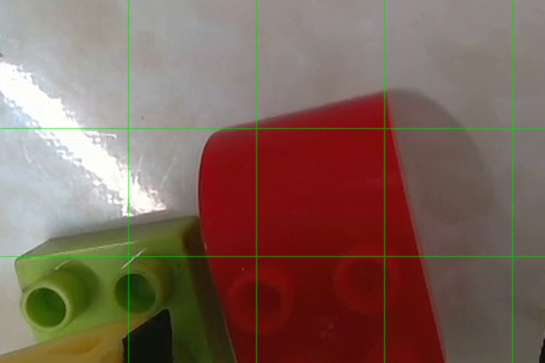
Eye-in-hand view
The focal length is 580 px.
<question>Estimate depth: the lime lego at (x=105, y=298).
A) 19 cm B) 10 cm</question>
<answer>B</answer>
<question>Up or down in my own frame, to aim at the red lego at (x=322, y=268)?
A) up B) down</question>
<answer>A</answer>
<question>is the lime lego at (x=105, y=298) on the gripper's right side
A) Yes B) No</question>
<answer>B</answer>
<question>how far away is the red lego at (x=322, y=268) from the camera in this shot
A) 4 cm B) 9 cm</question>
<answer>B</answer>
